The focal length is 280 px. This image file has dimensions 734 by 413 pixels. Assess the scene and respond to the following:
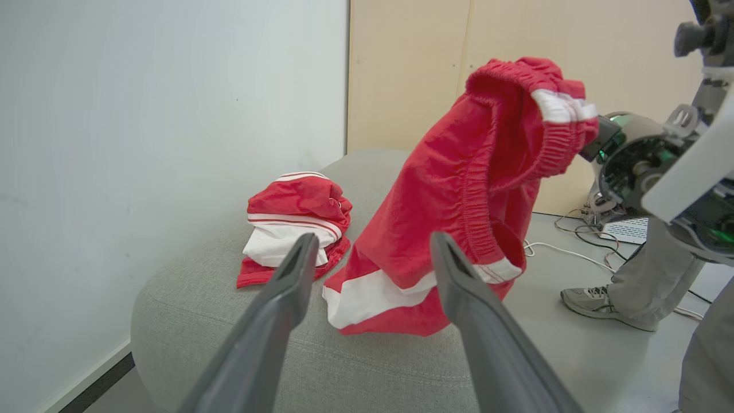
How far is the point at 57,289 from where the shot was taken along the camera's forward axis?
461 millimetres

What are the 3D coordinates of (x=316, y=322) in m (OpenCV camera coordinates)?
(-0.063, 0.130, 0.347)

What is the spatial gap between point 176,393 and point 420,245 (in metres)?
0.438

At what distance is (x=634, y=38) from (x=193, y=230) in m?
1.777

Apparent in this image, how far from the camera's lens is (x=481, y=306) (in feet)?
0.240

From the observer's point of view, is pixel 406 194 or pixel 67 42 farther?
pixel 67 42

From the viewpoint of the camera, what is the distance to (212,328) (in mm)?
355

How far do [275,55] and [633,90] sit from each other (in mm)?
1479

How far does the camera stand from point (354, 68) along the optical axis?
1.427m

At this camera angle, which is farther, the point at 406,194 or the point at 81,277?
the point at 81,277

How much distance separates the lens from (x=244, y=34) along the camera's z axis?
772mm

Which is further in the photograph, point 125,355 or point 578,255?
point 578,255

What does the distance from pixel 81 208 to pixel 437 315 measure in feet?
2.086

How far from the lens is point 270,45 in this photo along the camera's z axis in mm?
878

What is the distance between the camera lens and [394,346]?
32.5 centimetres

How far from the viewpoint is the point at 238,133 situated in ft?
2.698

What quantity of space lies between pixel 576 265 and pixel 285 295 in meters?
1.317

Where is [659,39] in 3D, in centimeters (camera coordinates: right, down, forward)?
(119.4, -72.8, 106.2)

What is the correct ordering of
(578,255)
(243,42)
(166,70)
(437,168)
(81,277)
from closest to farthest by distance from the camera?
(437,168)
(81,277)
(166,70)
(243,42)
(578,255)

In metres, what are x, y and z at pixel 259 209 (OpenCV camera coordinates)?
(-0.158, -0.012, 0.411)

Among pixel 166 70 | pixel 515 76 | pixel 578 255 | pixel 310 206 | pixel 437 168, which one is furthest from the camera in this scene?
pixel 578 255

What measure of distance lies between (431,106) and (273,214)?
4.002 feet

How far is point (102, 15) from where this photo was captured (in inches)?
17.96
